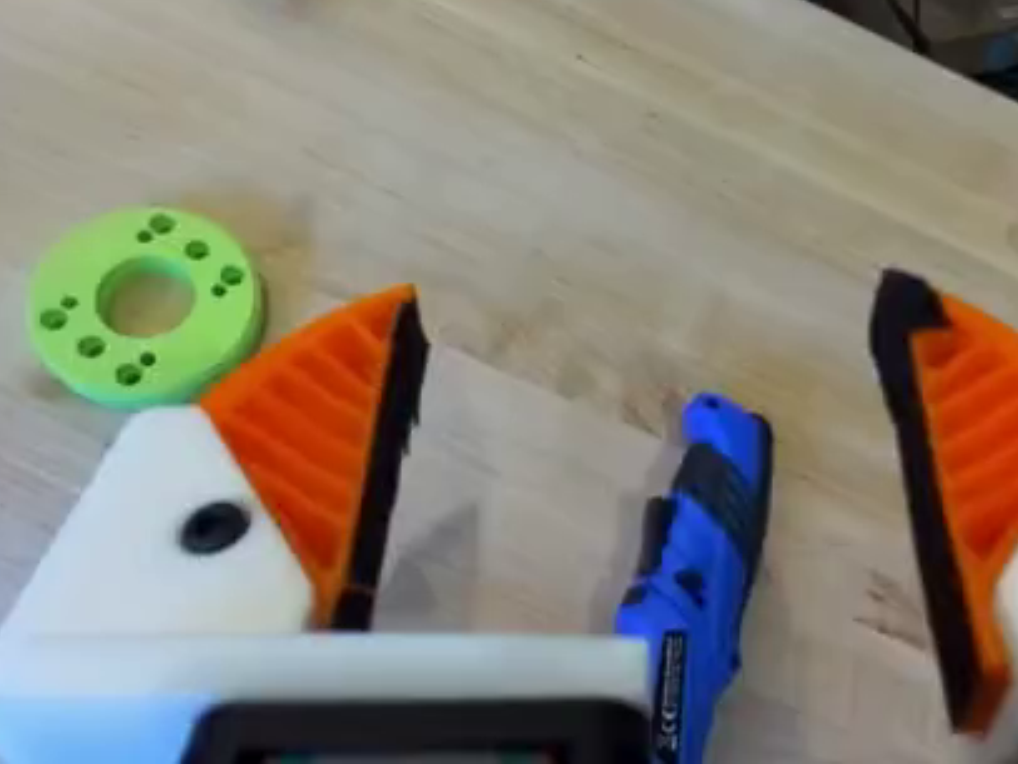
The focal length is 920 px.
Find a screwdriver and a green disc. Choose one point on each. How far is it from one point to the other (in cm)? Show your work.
Screwdriver: pixel (690, 552), depth ≈ 38.1 cm
Green disc: pixel (146, 306), depth ≈ 39.5 cm
Offset in the image plane ≈ 25.5 cm
Depth offset = 39.5 - 38.1 = 1.4 cm
Distance = sqrt(offset in the image plane^2 + depth offset^2) = sqrt(25.5^2 + 1.4^2) = 25.5 cm
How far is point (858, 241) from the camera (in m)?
0.522
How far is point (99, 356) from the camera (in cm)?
36.9
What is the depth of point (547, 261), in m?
0.463
